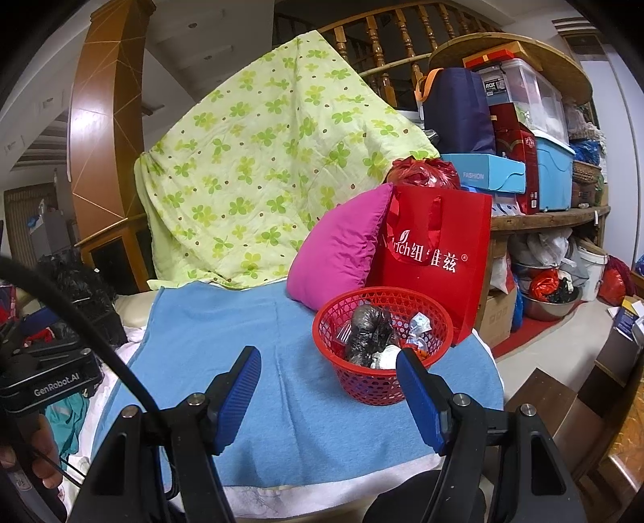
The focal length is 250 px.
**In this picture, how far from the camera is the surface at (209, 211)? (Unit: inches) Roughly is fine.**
44 in.

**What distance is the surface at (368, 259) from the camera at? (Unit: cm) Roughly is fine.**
61 cm.

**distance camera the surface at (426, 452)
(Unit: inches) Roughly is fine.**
13 in.

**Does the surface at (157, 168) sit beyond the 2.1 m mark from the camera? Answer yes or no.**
No.

